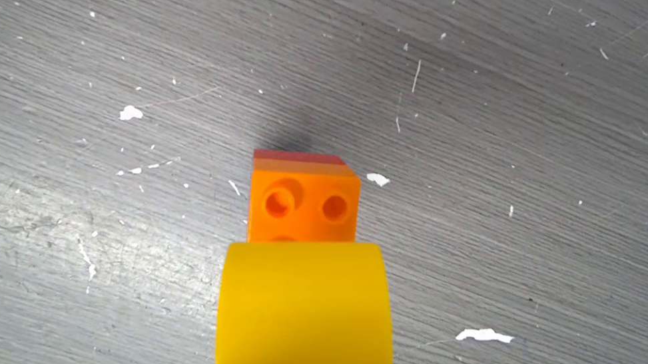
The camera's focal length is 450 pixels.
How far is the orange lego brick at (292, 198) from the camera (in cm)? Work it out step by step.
True size ≈ 3.3 cm
Edges: (250, 195), (358, 204)
Size in pixels = √((358 − 250)² + (204 − 195)²) = 108 px
Distance from the camera = focal length × true size / size in pixels = 450 × 3.3 / 108 = 13.8 cm
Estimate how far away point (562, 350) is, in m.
0.268
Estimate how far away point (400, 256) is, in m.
0.252
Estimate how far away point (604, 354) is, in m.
0.271
